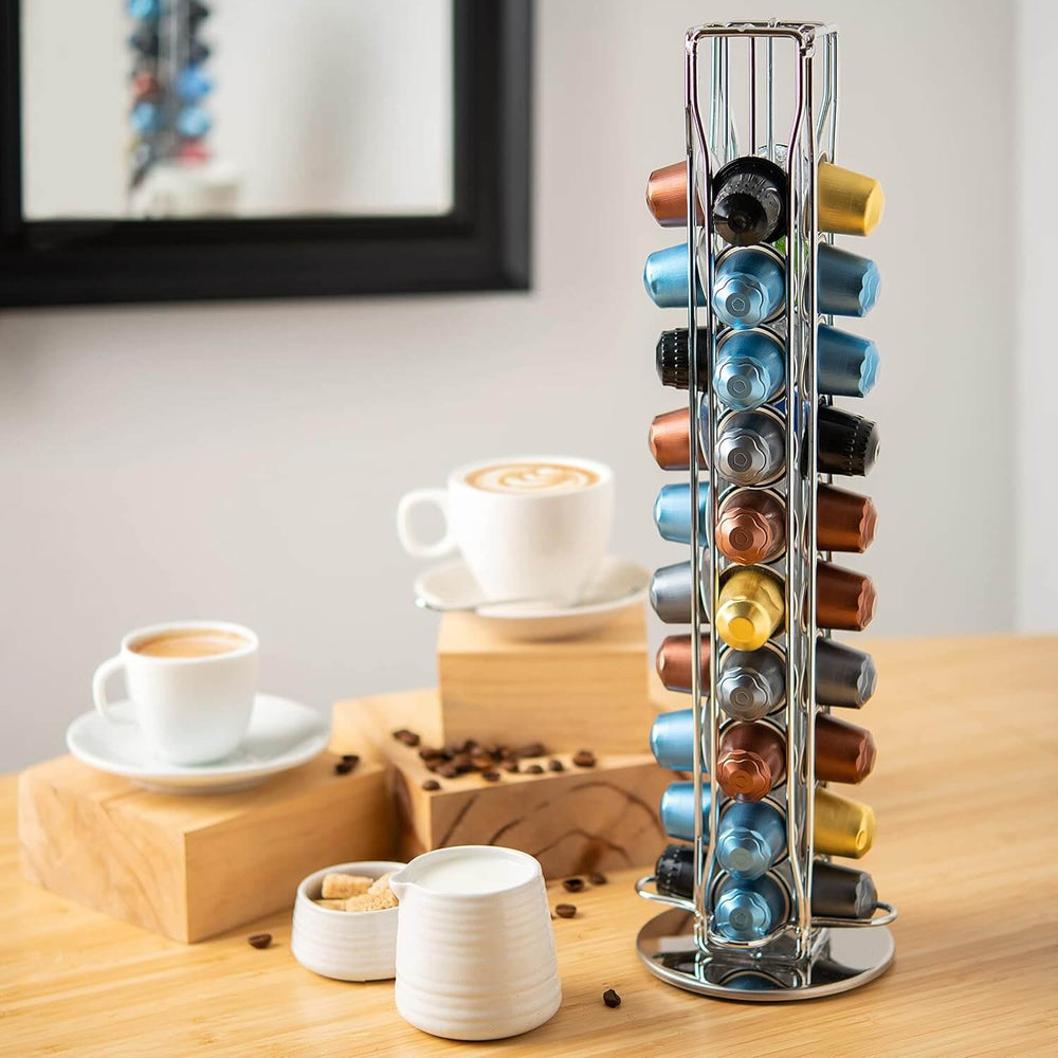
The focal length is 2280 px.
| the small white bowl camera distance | 104.6cm |
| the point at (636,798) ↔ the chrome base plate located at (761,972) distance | 17.7cm |
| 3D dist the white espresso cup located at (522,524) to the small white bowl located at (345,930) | 25.5cm |
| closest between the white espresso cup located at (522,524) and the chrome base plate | the chrome base plate |
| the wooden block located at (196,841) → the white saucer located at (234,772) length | 4.6cm |
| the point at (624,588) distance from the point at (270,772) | 23.6cm |
